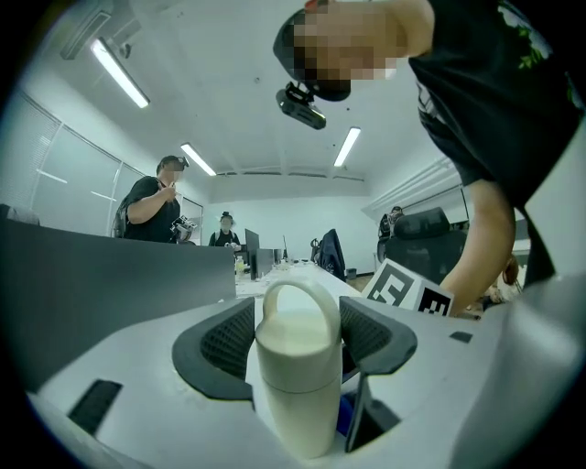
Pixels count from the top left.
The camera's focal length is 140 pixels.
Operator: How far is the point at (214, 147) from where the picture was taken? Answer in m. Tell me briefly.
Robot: In this image, the depth of the point at (214, 147) is roughly 2.744 m.
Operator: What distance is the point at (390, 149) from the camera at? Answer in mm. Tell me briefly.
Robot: The distance between the lens and the point at (390, 149) is 2764 mm.
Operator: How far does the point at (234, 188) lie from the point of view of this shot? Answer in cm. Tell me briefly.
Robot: In this image, the depth of the point at (234, 188) is roughly 390.5 cm.
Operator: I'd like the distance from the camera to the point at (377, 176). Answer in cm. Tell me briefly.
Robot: The distance from the camera to the point at (377, 176) is 349.2 cm.
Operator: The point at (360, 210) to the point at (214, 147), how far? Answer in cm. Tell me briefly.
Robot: Measured in 3D, the distance from the point at (360, 210) to the point at (214, 147) is 438.6 cm.
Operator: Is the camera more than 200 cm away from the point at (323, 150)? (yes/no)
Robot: yes
